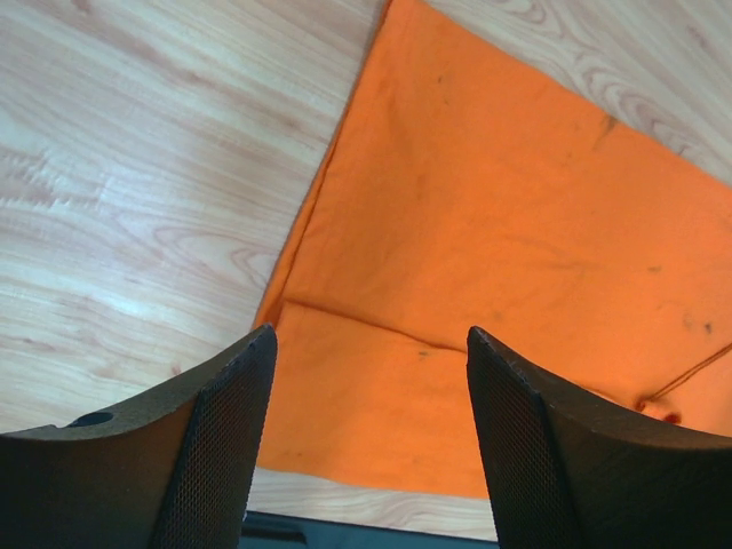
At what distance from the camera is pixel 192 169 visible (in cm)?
24.1

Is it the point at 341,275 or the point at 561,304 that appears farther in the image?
the point at 561,304

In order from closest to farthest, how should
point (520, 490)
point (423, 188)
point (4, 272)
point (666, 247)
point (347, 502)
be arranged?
1. point (520, 490)
2. point (4, 272)
3. point (423, 188)
4. point (347, 502)
5. point (666, 247)

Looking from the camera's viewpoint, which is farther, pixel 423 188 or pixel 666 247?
pixel 666 247

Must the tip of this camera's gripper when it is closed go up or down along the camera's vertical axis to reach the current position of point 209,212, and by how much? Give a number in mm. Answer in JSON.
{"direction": "up", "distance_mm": 57}

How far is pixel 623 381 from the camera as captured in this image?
402 millimetres

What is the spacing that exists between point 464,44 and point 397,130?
67 millimetres

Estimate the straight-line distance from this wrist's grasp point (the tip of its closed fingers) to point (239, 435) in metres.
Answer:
0.055

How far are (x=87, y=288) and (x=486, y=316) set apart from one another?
0.257 metres

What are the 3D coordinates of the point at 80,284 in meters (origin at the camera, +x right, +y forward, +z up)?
(-0.158, 0.237, -0.003)

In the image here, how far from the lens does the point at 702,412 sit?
17.88 inches

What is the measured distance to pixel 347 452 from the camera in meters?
0.321

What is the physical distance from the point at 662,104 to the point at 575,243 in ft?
0.401

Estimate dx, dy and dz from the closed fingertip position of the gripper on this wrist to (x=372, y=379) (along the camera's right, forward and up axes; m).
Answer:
(0.000, 0.164, -0.051)

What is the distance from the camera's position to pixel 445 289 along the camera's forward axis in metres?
0.314

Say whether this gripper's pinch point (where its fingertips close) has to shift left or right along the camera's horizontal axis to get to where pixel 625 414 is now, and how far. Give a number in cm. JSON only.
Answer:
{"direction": "right", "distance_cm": 4.6}

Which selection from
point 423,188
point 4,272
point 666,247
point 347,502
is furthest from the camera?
point 666,247

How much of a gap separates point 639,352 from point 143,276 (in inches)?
15.91

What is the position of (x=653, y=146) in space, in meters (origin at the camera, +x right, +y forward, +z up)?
(0.215, 0.340, 0.101)

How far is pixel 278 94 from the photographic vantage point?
0.802 feet

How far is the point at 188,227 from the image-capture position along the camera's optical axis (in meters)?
0.247

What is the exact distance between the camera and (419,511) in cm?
36.2

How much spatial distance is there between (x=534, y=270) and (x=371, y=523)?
0.234 m

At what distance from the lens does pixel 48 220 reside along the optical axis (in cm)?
22.5

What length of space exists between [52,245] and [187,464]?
0.680ft

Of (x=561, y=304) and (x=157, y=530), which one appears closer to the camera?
(x=157, y=530)

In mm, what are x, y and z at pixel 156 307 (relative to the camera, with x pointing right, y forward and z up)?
(-124, 253, -17)
